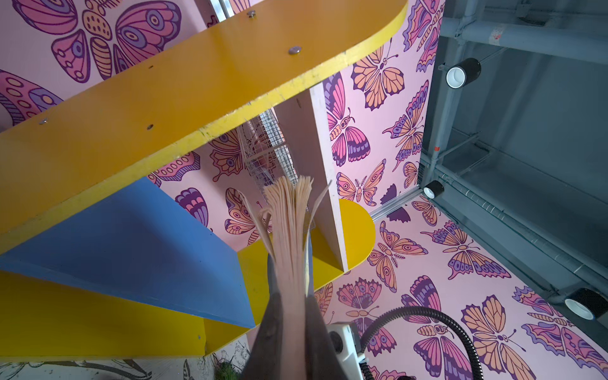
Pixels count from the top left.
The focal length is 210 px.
Input: I want the one farther from the camera, pixel (106,37) or pixel (428,283).
Output: pixel (428,283)
Input: Ranking pixel (339,114) and pixel (140,128) by distance from the camera, which comes out farther?
Output: pixel (339,114)
Input: I want to know how far pixel (528,355) is from pixel (428,283). (in inches) Round it. Say it as you would aloud.
Output: eleven inches
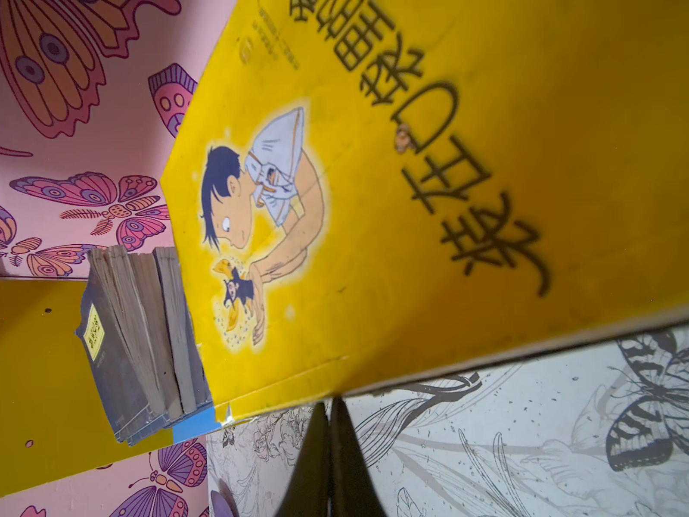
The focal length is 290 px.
Input: I want the one farther from the camera, pixel (363,167) or pixel (575,429).
Output: pixel (575,429)
Input: Ranking pixel (284,419) and pixel (489,190) by distance from the camera, which comes out farther?
Output: pixel (284,419)
Input: I want to know how far pixel (657,391) is from pixel (406,162). (in inches) Round it. Say it as you would aloud.
Output: eight inches
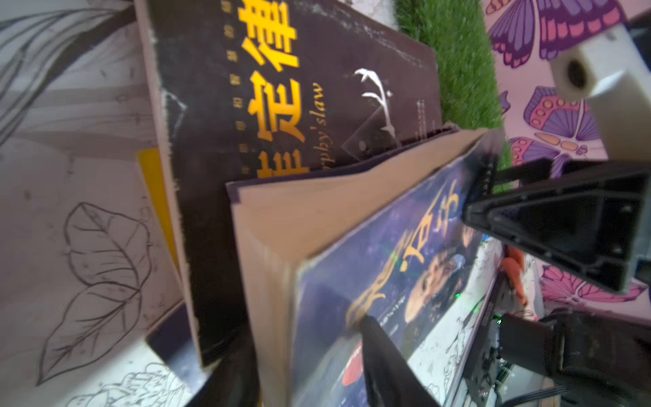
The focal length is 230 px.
Input: I want the one farther from the camera, pixel (511,281) or pixel (139,238).
Output: pixel (511,281)
Input: Ranking pixel (251,69) and pixel (365,86) by distance from the camera, which comes out farther?
Output: pixel (365,86)
Input: I want to know how far pixel (279,24) is from pixel (110,101). (in inches) Round it. Say it as you would aloud.
Output: three inches
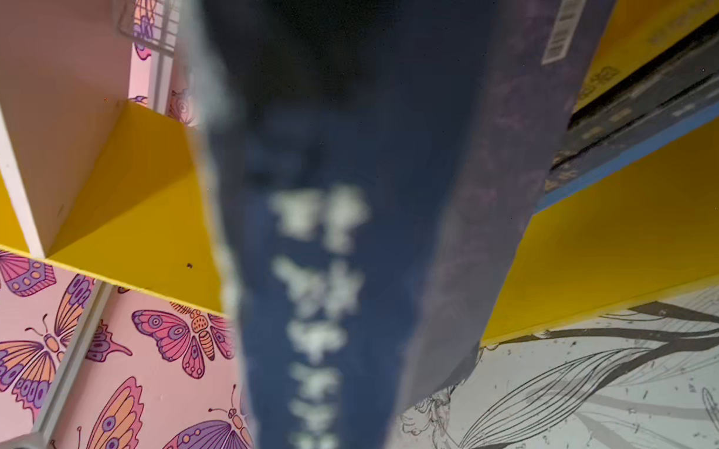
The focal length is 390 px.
Input: I want the one farther from the camera, pixel (581,128) or pixel (21,282).
Output: pixel (21,282)
Input: Ranking pixel (704,325) and pixel (506,394) by distance from the camera, which comes out farther?
Output: pixel (506,394)
Input: I want to know how far pixel (21,282) is from pixel (704,325). (in inches) Round it. Say it as you would aloud.
Output: thirty-four inches
